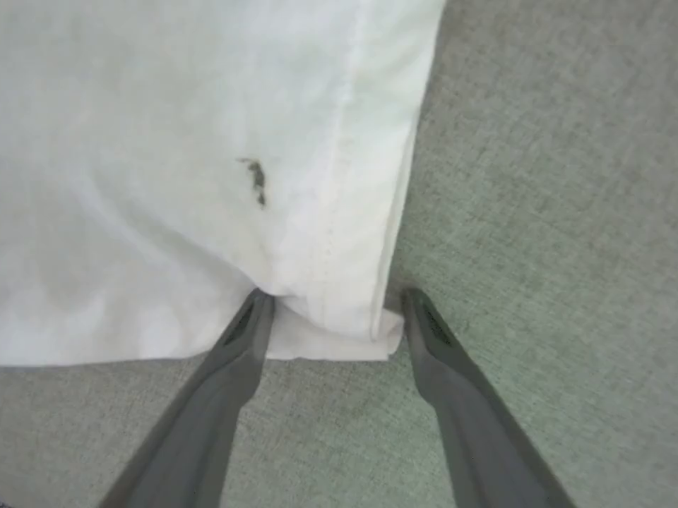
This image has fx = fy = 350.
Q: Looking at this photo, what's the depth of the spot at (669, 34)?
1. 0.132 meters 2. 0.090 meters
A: 2
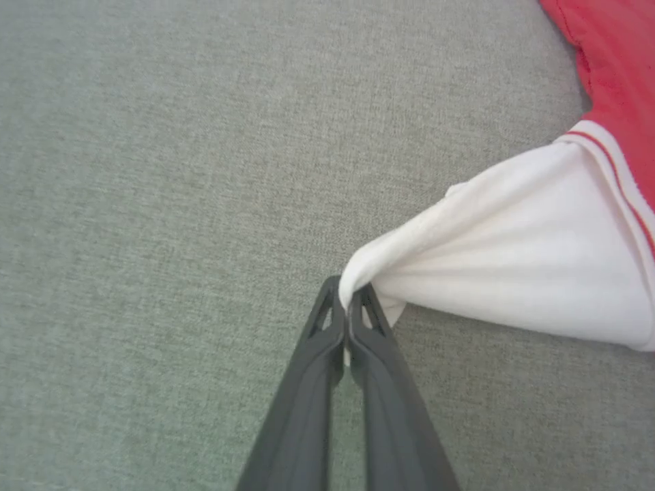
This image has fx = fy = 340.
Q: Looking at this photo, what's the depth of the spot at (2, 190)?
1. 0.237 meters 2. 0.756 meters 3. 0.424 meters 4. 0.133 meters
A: 4
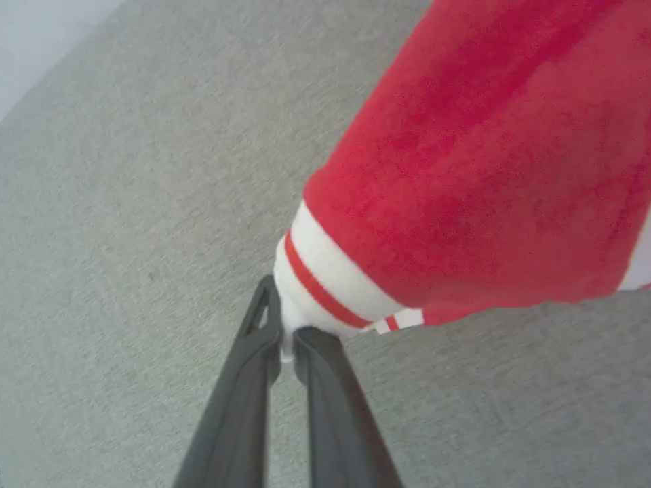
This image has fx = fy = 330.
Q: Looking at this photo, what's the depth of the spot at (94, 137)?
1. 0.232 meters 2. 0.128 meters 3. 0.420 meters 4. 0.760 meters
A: 1
